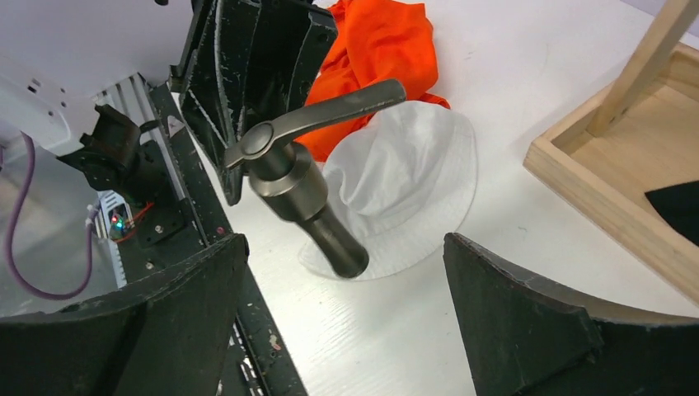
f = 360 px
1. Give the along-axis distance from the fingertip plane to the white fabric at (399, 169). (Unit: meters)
0.200
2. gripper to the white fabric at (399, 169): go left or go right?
right
